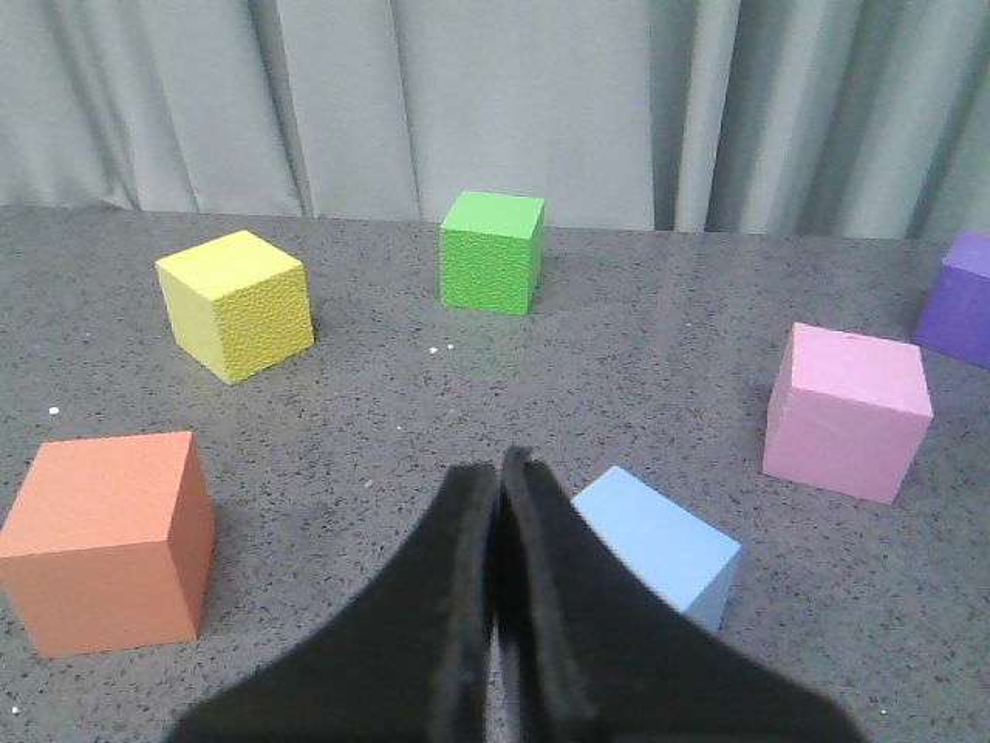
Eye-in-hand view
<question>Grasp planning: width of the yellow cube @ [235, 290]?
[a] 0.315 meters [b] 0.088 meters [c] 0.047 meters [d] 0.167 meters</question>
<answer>b</answer>
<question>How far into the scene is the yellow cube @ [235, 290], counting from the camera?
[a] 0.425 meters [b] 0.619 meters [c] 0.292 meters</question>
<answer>a</answer>
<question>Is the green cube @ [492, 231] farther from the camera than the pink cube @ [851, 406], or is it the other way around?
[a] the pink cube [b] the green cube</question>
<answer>b</answer>
